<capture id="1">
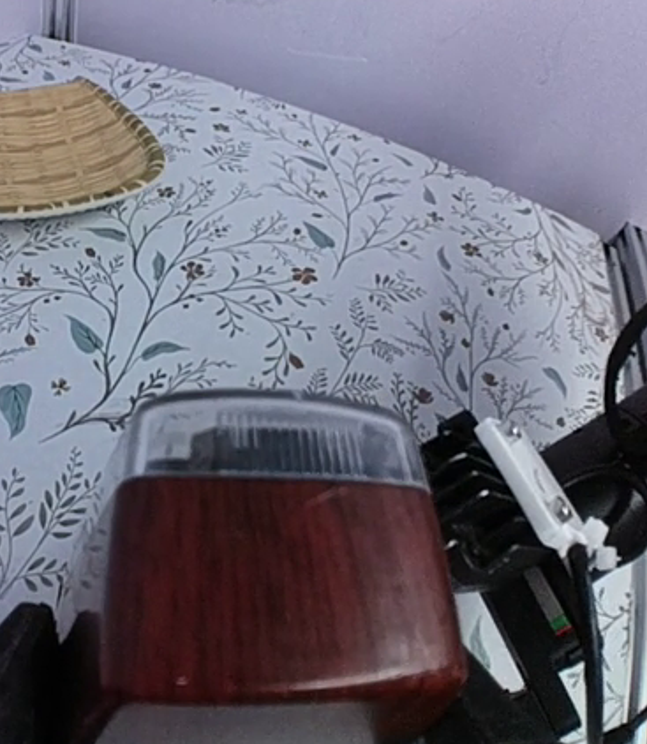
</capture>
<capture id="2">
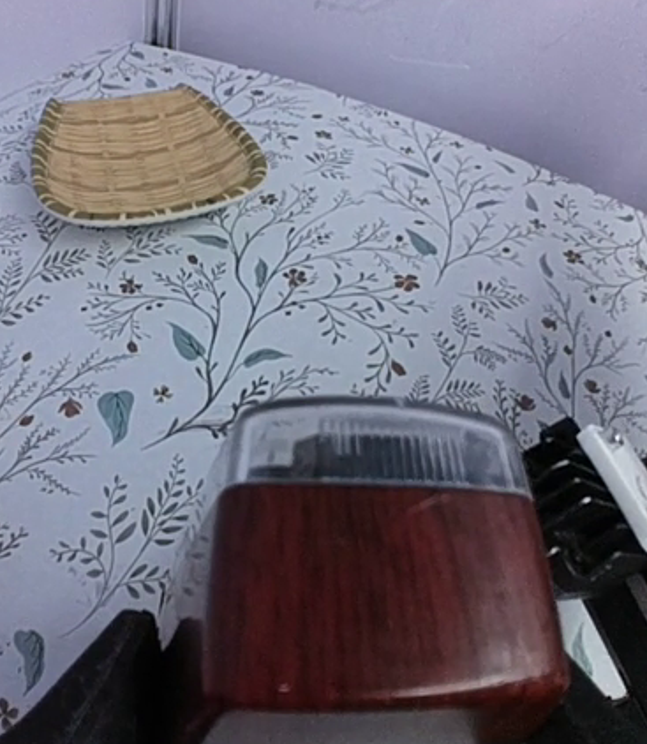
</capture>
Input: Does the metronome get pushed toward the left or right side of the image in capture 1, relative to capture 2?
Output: Left
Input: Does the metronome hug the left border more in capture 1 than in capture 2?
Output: Yes
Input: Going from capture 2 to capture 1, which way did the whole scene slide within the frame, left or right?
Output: Left
